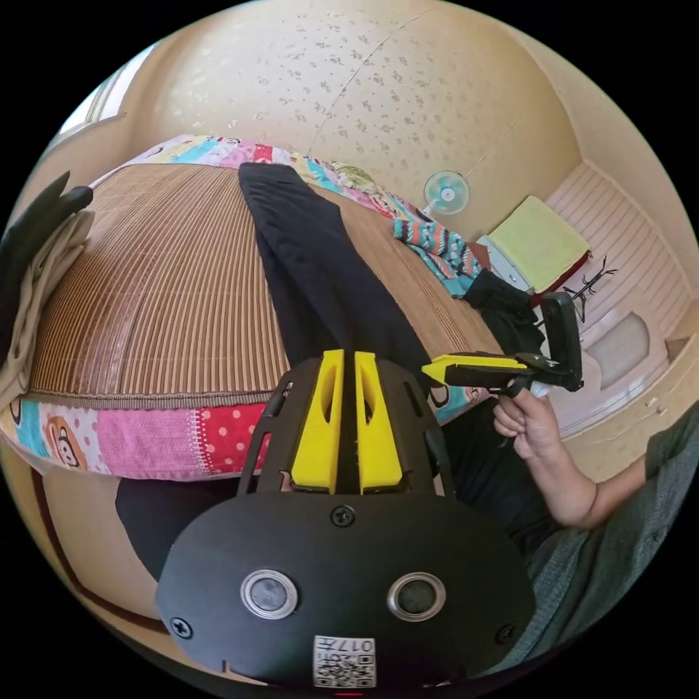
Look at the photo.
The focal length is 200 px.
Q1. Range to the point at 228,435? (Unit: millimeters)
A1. I'd say 200 mm.

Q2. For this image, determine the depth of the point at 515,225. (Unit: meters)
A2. That's 1.907 m.

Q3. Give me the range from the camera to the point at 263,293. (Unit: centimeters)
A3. About 31.8 cm from the camera.

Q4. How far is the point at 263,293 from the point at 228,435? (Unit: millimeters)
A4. They're about 230 mm apart.

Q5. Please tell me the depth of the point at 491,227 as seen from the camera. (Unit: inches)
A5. Roughly 84.9 in.

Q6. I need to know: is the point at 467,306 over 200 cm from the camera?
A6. No.

